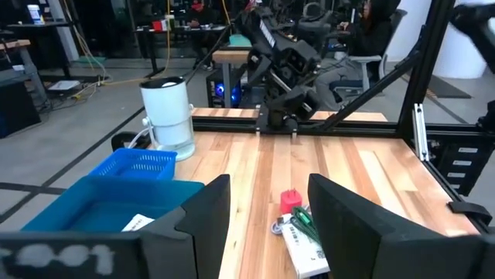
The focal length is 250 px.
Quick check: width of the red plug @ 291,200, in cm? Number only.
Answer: 3.6
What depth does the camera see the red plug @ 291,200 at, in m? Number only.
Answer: 0.454
